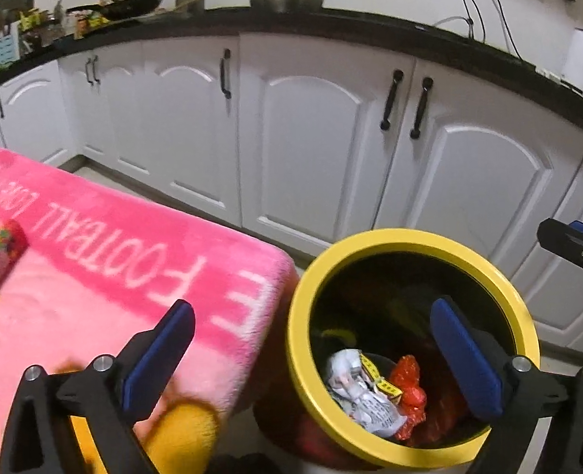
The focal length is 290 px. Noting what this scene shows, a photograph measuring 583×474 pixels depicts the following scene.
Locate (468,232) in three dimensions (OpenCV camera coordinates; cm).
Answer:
(39.4, -0.7, 56.4)

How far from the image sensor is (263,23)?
48.3 cm

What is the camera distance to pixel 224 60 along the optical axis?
0.580m

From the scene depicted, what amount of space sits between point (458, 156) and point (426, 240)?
0.897ft

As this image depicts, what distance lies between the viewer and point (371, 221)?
682 millimetres

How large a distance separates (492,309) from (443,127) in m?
0.351

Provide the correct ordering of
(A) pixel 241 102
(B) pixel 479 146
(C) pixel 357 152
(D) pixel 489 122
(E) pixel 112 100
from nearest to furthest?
1. (D) pixel 489 122
2. (B) pixel 479 146
3. (C) pixel 357 152
4. (A) pixel 241 102
5. (E) pixel 112 100

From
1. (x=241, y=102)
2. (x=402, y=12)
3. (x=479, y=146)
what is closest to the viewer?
(x=479, y=146)

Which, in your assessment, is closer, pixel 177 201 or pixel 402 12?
pixel 402 12

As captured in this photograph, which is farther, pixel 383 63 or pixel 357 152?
pixel 357 152

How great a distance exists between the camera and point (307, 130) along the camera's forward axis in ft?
2.014

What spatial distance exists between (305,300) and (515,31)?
3.500ft

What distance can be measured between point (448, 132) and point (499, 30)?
25.21 inches

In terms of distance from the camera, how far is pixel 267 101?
2.014 ft

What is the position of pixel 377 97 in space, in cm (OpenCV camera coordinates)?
(16.4, -26.9, 49.5)

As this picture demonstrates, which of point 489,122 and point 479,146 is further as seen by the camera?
point 479,146

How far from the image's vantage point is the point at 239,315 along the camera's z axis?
0.642 feet

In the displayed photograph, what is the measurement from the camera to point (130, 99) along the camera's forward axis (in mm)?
828

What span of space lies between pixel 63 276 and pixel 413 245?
1.231 feet

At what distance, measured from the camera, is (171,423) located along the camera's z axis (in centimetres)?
13.3

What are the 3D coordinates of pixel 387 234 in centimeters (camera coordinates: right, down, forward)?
(11.4, -0.2, 33.3)

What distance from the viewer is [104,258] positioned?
217mm

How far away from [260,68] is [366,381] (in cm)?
65.2
